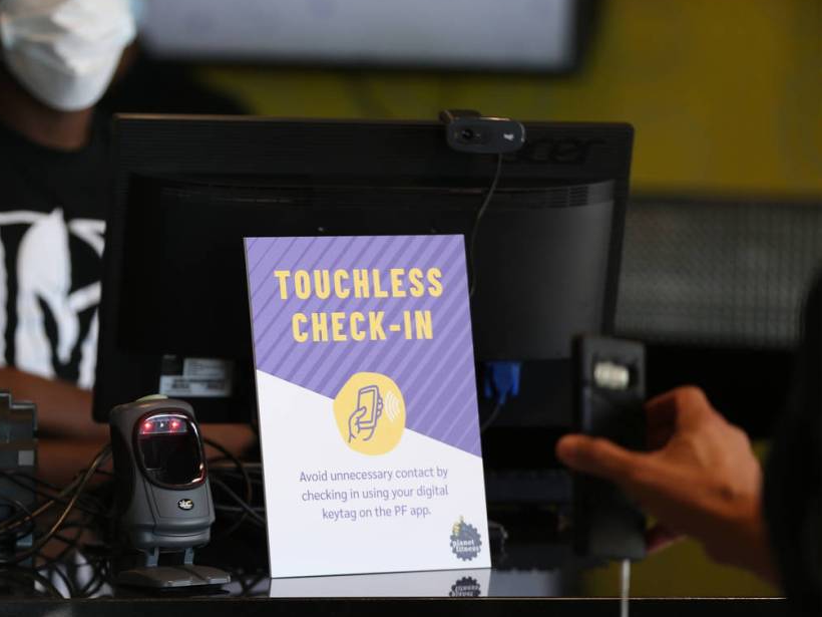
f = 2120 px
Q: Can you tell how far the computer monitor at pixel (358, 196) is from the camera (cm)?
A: Its depth is about 195.3 centimeters.
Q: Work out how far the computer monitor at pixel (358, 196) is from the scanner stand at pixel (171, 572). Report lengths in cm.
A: Best guess: 42.1 centimeters.
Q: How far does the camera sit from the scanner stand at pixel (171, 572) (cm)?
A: I'd say 172.1 centimeters.
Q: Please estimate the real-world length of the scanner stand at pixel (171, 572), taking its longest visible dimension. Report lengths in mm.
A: I'd put the scanner stand at pixel (171, 572) at 90 millimeters.
